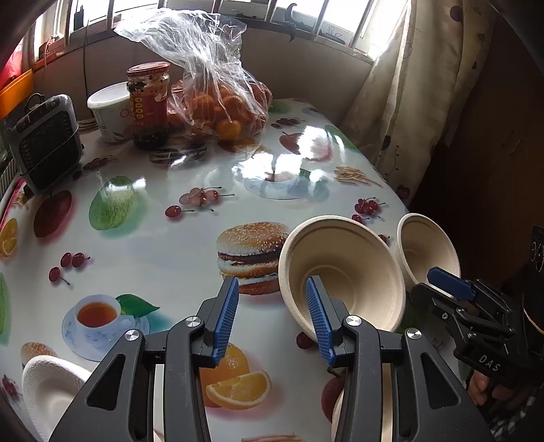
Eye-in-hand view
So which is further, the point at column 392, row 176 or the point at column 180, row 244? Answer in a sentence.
Between the point at column 392, row 176 and the point at column 180, row 244, the object deeper in the scene is the point at column 392, row 176.
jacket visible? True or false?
false
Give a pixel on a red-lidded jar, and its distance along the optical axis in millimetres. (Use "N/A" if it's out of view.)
column 148, row 102, 216 mm
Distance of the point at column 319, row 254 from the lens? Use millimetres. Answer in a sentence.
The depth at the point at column 319, row 254 is 212 mm.
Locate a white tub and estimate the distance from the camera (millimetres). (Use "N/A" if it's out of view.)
column 109, row 112, 217 mm
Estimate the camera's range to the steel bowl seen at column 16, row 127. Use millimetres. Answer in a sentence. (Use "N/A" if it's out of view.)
N/A
